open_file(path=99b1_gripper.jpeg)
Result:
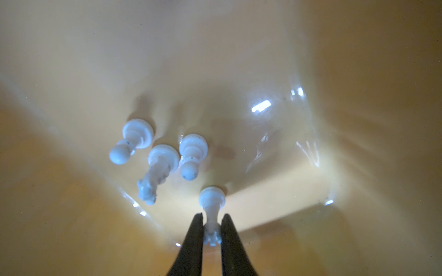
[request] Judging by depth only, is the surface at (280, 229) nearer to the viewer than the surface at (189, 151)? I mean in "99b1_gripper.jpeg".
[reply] No.
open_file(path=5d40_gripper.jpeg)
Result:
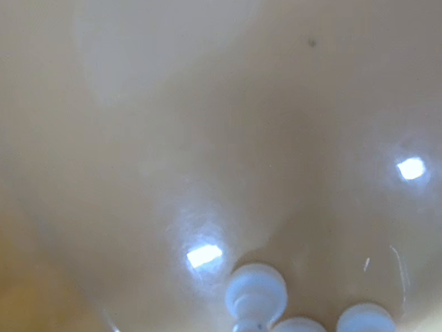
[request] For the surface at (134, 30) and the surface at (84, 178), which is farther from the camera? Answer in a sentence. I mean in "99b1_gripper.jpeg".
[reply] Out of the surface at (134, 30) and the surface at (84, 178), the one further from the camera is the surface at (84, 178).
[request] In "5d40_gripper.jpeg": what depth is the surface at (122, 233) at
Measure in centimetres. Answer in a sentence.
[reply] Looking through the camera, the surface at (122, 233) is about 10 centimetres away.
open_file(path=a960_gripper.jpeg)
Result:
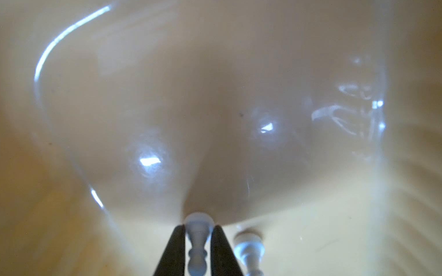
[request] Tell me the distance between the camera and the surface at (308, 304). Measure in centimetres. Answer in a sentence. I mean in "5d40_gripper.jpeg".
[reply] The picture puts the surface at (308, 304) at a depth of 10 centimetres.
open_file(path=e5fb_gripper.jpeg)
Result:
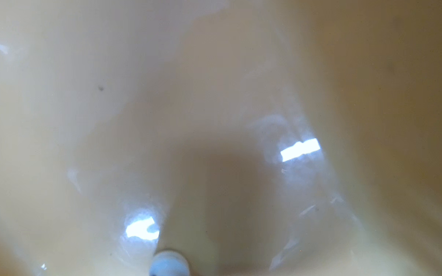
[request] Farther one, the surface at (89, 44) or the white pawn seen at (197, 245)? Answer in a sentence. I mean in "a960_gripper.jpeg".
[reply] Comparing the surface at (89, 44) with the white pawn seen at (197, 245), the object at greater depth is the white pawn seen at (197, 245).
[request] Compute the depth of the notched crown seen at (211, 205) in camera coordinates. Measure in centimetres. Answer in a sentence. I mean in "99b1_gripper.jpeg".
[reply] From the lens, the notched crown seen at (211, 205) is about 9 centimetres away.
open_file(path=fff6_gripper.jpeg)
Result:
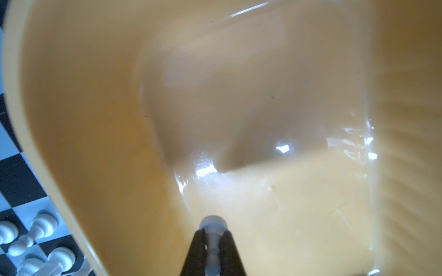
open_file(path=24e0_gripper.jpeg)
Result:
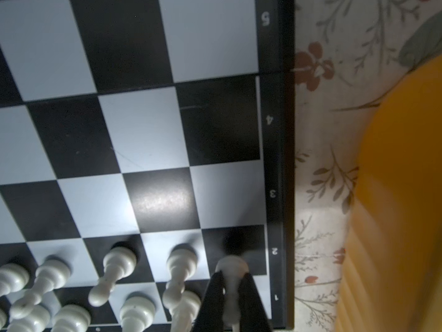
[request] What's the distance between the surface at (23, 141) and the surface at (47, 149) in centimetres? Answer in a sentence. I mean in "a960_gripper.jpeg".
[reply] The segment joining the surface at (23, 141) and the surface at (47, 149) has a length of 1 centimetre.
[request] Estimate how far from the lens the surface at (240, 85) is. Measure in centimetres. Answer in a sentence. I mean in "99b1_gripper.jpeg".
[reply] Along the camera's viewing axis, the surface at (240, 85) is 8 centimetres out.
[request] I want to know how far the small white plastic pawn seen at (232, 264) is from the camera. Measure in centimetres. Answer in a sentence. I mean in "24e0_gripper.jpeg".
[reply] The small white plastic pawn seen at (232, 264) lies at roughly 9 centimetres from the camera.
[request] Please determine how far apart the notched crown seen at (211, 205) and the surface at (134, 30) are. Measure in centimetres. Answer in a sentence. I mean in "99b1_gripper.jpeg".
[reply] A string stretched from the notched crown seen at (211, 205) to the surface at (134, 30) would measure 9 centimetres.
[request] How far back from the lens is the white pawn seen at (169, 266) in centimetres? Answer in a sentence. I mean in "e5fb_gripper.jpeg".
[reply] Measured from the camera, the white pawn seen at (169, 266) is 9 centimetres away.
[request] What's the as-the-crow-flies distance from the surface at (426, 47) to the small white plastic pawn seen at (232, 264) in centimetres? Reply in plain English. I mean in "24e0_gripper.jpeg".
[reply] Straight-line distance, the surface at (426, 47) to the small white plastic pawn seen at (232, 264): 12 centimetres.
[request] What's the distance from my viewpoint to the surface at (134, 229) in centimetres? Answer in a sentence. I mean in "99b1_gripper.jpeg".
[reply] Relative to the camera, the surface at (134, 229) sits at a depth of 11 centimetres.
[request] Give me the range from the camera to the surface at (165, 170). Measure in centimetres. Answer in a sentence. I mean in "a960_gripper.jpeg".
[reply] The range from the camera to the surface at (165, 170) is 9 centimetres.
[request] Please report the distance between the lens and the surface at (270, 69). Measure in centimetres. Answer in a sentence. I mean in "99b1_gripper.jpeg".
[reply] The camera is separated from the surface at (270, 69) by 7 centimetres.
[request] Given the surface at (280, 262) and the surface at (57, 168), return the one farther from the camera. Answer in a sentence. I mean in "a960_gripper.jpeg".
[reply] Between the surface at (280, 262) and the surface at (57, 168), the greater distance from the camera belongs to the surface at (280, 262).
